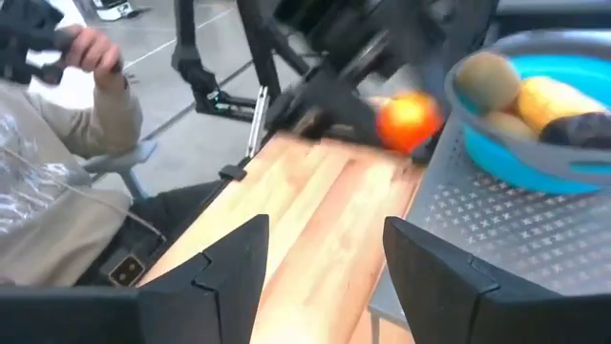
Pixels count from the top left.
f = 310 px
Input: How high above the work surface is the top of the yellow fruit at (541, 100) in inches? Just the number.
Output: 8.9
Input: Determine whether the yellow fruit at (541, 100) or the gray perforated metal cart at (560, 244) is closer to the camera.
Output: gray perforated metal cart
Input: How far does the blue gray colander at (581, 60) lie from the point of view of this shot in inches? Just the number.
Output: 13.1
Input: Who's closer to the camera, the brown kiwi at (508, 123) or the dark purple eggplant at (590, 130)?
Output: dark purple eggplant
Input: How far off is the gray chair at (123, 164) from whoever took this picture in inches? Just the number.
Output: 37.0
